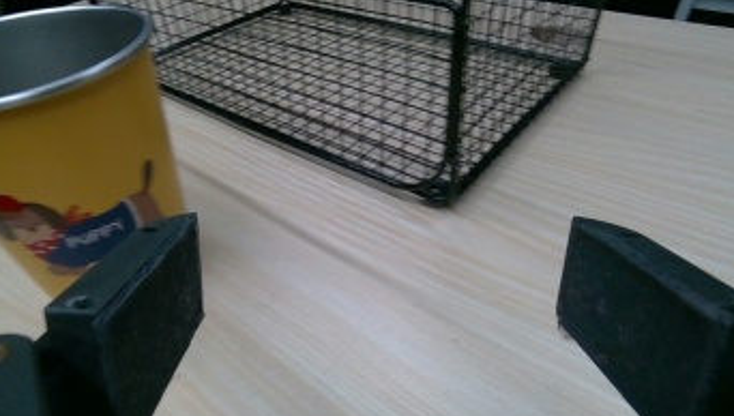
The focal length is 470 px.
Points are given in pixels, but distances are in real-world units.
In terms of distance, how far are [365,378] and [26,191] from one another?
0.129m

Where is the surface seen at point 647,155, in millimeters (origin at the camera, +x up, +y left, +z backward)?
(30, -161, -280)

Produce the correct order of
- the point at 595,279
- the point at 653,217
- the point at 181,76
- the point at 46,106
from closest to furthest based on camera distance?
the point at 595,279, the point at 46,106, the point at 653,217, the point at 181,76

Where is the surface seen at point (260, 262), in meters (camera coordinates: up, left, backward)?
(-0.026, 0.051, -0.220)

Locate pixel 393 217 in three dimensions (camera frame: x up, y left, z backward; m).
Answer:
(-0.005, -0.013, -0.243)

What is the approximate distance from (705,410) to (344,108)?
10.29 inches

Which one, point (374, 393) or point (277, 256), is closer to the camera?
point (374, 393)

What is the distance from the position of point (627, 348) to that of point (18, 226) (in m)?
0.165

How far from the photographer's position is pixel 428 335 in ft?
0.619

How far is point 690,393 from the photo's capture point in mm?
67

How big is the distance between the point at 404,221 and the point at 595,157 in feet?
0.413

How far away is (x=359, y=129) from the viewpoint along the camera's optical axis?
304 mm

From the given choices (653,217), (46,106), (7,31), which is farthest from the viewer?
(653,217)

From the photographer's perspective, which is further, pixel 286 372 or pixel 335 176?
pixel 335 176

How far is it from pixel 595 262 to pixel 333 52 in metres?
0.364

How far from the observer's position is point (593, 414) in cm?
16.5

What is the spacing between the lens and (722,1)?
5.368ft

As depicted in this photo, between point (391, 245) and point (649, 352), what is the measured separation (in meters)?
0.157

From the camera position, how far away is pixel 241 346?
185 mm

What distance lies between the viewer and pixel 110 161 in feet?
0.463

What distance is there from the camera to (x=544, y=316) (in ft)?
0.641

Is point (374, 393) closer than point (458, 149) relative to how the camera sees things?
Yes

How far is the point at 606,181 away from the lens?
0.861 feet
